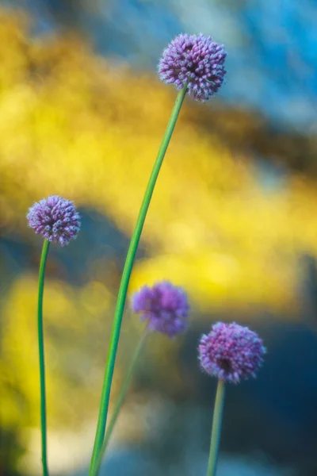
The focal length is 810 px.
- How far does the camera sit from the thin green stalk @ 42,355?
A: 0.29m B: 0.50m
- B
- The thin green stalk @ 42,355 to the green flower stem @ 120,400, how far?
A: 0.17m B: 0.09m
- B
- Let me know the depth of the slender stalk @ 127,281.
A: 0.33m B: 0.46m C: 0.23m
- B
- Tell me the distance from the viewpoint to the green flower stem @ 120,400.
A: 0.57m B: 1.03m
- A
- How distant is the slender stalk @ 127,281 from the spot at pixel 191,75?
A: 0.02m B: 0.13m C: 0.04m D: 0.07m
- B
